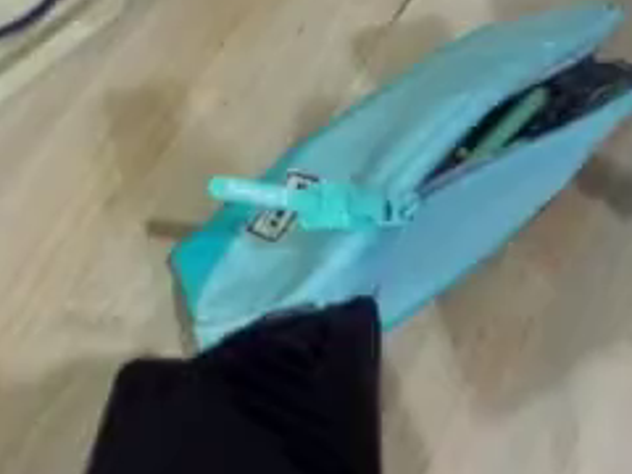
### Where along the depth axis is the point at x=470, y=306, counting from the camera (cm)?
roughly 44.4 cm

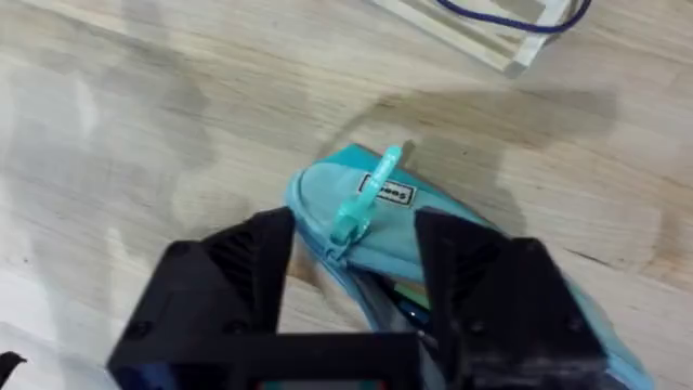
### Where along the depth axis is the point at x=377, y=127, counting from the camera (cm)?
roughly 28.7 cm

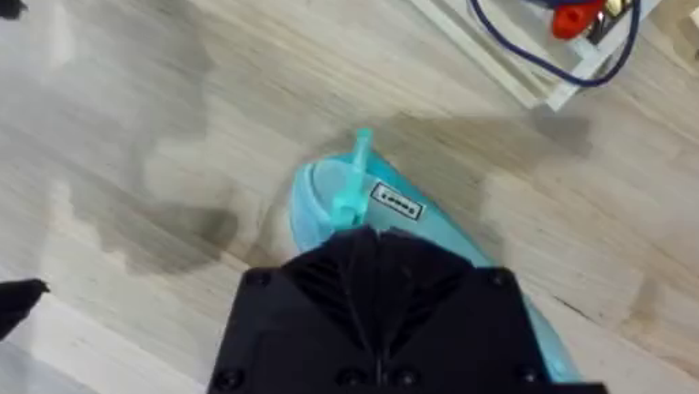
### Where along the depth axis is the point at x=620, y=79, counting from the camera (cm)?
roughly 32.8 cm

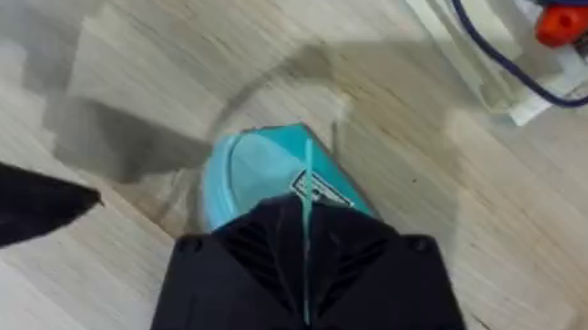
### Where along the depth axis is the point at x=586, y=324, counting from the camera (cm)?
roughly 29.0 cm

